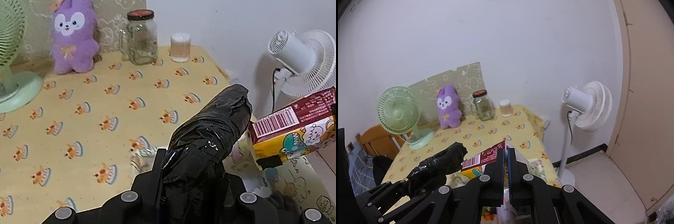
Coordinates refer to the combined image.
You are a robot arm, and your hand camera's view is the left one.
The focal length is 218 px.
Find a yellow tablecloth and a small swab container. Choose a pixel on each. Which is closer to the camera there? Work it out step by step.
Yellow tablecloth: at (77, 135), depth ≈ 36.5 cm
Small swab container: at (180, 48), depth ≈ 58.4 cm
Compare the depths: 36.5 < 58.4
Answer: yellow tablecloth
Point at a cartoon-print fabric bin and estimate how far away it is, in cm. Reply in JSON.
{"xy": [307, 185], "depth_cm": 20.7}
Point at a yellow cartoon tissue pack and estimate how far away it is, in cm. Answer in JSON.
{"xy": [293, 131], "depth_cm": 12.4}
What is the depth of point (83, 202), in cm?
26.2
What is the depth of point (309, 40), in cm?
67.4
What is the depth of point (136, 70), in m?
0.554
